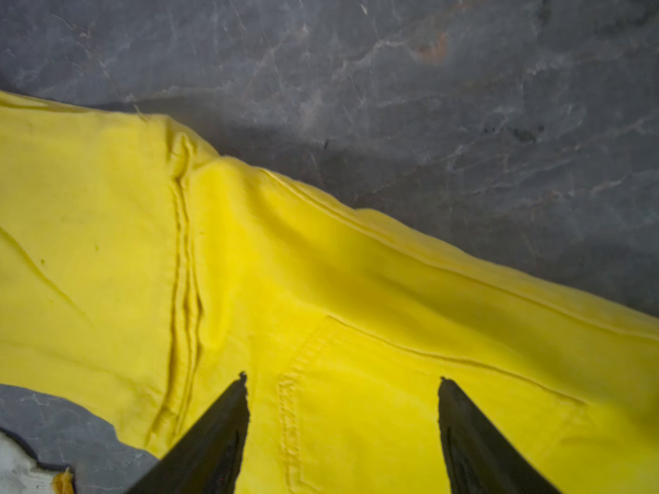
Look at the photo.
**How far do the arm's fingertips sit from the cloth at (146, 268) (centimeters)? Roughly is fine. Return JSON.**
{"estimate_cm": 18}

